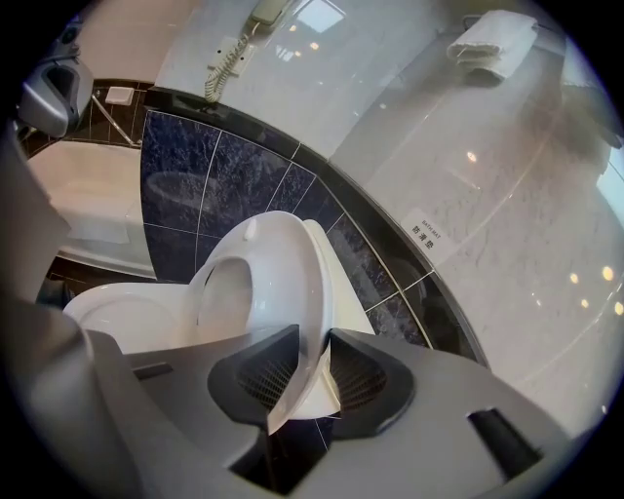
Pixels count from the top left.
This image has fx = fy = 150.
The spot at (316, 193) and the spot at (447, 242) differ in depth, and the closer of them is the spot at (447, 242).
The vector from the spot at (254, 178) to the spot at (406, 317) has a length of 54.8 centimeters.
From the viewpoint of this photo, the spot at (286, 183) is 48.9 centimeters away.
